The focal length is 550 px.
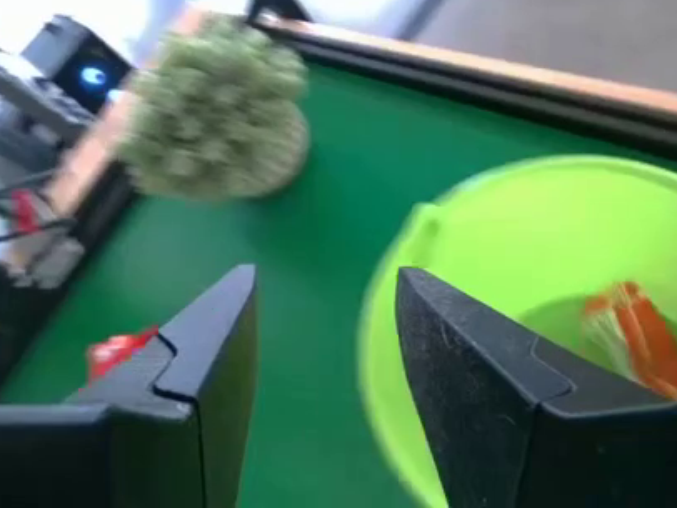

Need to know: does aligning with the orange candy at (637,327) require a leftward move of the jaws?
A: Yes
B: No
B
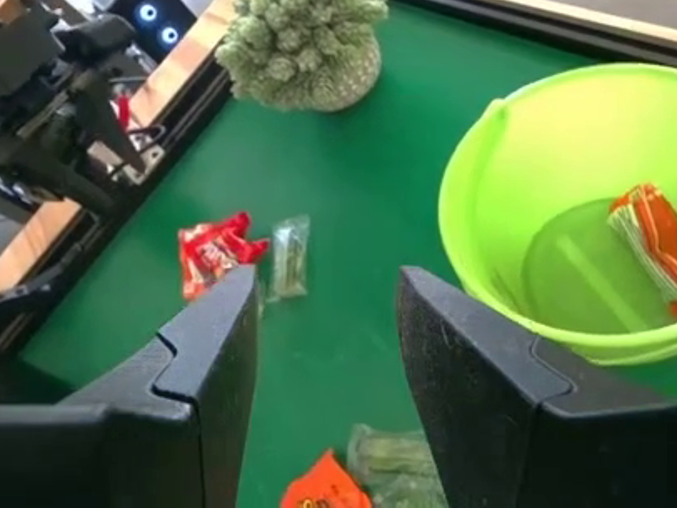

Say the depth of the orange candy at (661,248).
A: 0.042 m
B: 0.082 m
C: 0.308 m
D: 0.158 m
C
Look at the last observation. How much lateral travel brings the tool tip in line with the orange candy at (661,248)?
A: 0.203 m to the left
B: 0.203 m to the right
B
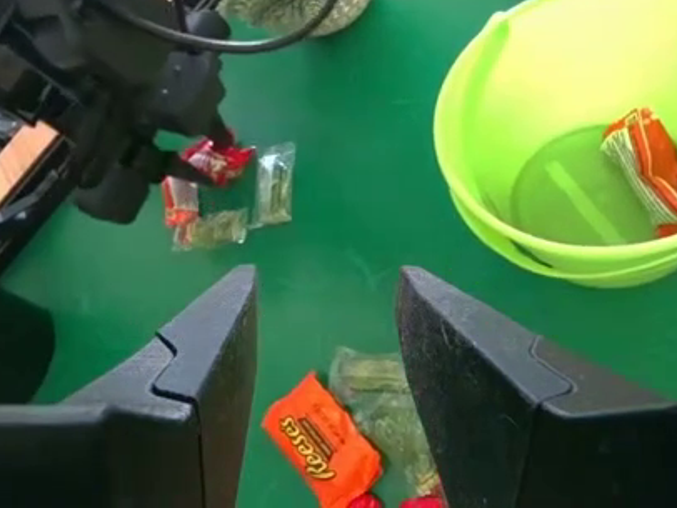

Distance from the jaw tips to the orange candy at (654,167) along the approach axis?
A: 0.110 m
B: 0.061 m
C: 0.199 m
C
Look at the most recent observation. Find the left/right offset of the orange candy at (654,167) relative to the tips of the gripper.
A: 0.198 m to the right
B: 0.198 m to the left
A
